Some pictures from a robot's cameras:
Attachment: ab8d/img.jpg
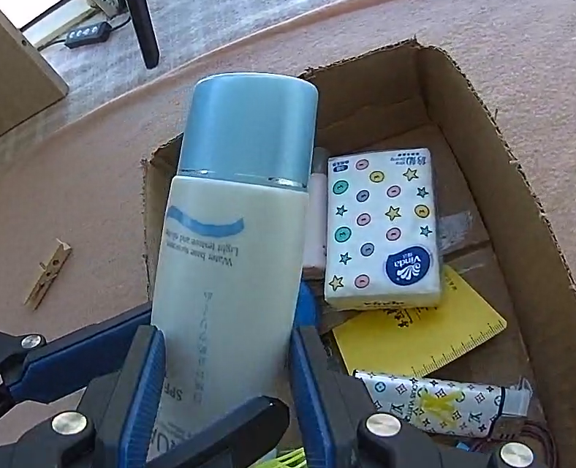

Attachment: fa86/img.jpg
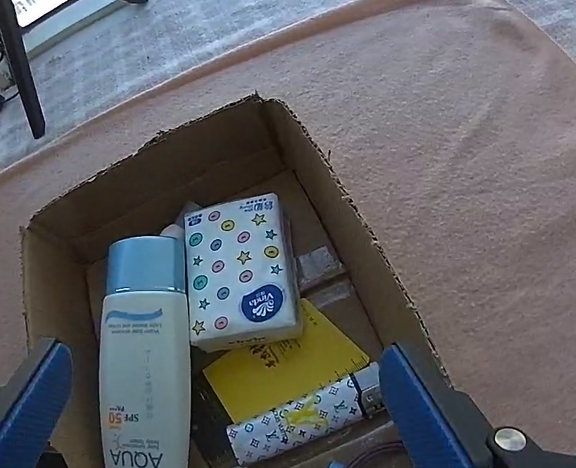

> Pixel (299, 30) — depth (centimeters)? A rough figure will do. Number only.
34
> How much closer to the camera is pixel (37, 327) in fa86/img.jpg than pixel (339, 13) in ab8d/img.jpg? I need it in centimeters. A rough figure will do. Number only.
11
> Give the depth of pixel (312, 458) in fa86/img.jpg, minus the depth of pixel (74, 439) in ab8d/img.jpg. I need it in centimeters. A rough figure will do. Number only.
13
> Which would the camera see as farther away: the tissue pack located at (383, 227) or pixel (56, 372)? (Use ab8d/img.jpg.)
tissue pack located at (383, 227)
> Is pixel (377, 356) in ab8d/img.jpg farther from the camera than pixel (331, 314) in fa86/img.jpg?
No
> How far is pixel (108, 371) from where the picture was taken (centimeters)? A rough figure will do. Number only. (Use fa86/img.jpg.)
20
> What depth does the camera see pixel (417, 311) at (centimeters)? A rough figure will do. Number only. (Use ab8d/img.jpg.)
21
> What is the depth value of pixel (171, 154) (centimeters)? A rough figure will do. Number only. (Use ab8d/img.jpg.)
24
